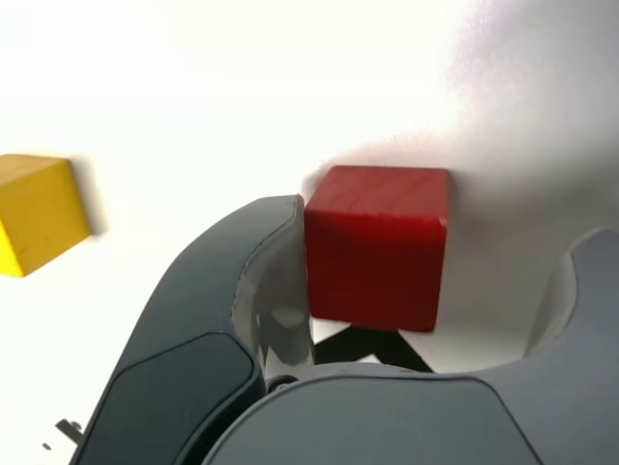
**Question:** Give a pixel on the small red matte cube, and its distance along the optical axis in cm.
**Answer:** <377, 243>, 11.4 cm

